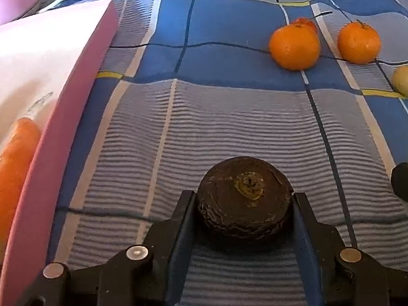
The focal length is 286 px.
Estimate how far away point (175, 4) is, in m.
0.262
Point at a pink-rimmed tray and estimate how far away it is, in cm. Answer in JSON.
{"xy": [59, 103], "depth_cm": 12.6}
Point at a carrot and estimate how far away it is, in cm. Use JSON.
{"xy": [6, 184], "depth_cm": 9.2}
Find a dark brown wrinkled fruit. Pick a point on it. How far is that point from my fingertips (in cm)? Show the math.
Where the fingertips would meet: pixel (241, 198), depth ~ 13.1 cm
Dark brown wrinkled fruit: pixel (244, 204), depth ~ 10.6 cm
Ahead = object depth - fingertip depth = 10.6 - 13.1 = -2.5 cm
Right of the fingertips ~ 0.1 cm
Down from the fingertips ~ -0.4 cm
Straight-line distance = sqrt(ahead**2 + right**2 + down**2) = sqrt((-2.5)**2 + 0.1**2 + (-0.4)**2) = 2.5 cm
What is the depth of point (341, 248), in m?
0.079
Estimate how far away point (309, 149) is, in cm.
15.8
